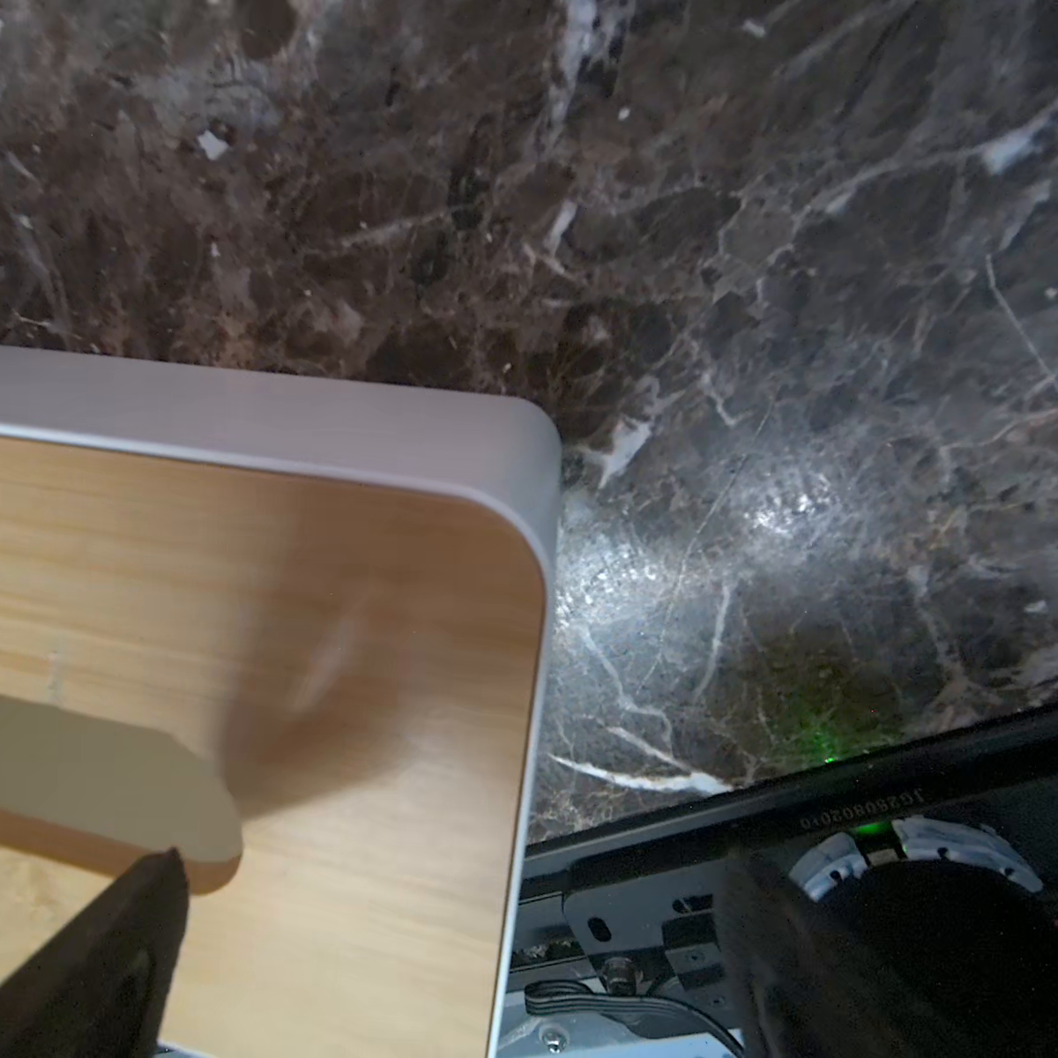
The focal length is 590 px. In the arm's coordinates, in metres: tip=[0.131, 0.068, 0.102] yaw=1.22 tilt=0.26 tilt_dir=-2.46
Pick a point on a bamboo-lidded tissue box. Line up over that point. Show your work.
Bamboo-lidded tissue box: pixel (33, 614)
Where the gripper would land: (458, 843)
Gap right in the image ≈ -0.079 m
Gap up in the image ≈ 0.032 m
Image right, in the arm's axes = (cos(yaw), sin(yaw)) = (cos(1.22), sin(1.22)) = (0.344, 0.939)
Image up, in the arm's axes = (-sin(yaw), cos(yaw)) = (-0.939, 0.344)
Move = gap right × image right + gap up × image up = -0.079 × (0.344, 0.939) + 0.032 × (-0.939, 0.344) = (-0.057, -0.063) m
New position = tip + move = (0.131, 0.068) + (-0.057, -0.063) = (0.074, 0.005) m
Distance to move = √((-0.057)² + (-0.063)²) = 0.085 m
Lined up to begin with (within 0.02 m)? 0.085 ≥ 0.02, so no
